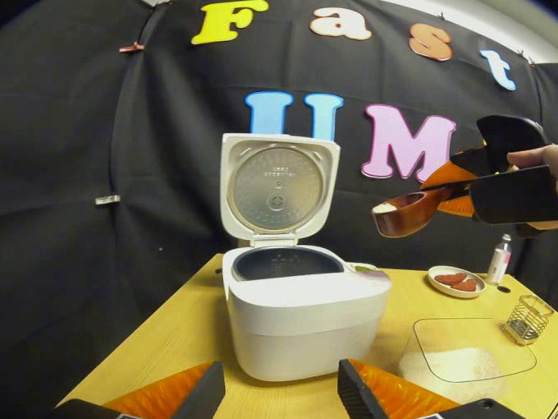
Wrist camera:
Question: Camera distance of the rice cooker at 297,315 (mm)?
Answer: 287 mm

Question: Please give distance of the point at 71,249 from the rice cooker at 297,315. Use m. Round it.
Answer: 0.78 m

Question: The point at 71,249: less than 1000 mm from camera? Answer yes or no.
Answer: yes

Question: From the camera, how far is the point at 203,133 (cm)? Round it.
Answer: 89 cm

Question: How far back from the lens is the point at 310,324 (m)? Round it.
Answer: 0.29 m

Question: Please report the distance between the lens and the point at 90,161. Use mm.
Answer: 724 mm

